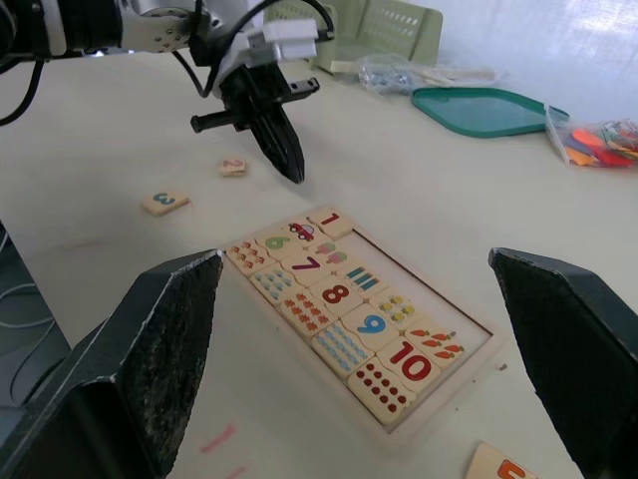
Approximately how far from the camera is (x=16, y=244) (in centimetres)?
31.0

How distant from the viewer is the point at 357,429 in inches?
8.63

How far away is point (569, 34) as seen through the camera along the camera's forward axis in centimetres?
69.2

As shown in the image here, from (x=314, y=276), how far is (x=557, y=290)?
0.238 metres

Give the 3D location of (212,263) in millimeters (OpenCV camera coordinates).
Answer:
(-26, 7, 97)

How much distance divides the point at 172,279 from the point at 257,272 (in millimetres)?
232

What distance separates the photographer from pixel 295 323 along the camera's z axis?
0.886ft

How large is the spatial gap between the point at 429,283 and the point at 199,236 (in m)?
0.196

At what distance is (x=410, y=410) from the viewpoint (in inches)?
9.03

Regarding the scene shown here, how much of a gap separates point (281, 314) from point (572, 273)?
0.220 meters

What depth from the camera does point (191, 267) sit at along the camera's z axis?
0.085 metres

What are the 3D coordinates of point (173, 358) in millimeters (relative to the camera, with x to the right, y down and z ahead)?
(-27, 22, 72)

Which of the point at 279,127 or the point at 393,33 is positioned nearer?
the point at 279,127

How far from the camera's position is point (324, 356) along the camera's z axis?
25.2 centimetres

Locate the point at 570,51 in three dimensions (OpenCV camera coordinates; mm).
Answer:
(462, -339, 700)

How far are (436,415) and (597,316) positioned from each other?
7.49 inches

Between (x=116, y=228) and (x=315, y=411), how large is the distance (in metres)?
0.231

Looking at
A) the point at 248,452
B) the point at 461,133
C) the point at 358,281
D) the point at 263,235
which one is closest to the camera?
the point at 248,452

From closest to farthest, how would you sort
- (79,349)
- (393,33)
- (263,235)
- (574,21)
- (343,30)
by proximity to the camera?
(79,349) → (263,235) → (574,21) → (393,33) → (343,30)

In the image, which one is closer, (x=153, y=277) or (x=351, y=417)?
(x=153, y=277)

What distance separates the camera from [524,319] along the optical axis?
0.285 ft

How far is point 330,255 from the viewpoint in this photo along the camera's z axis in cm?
32.7
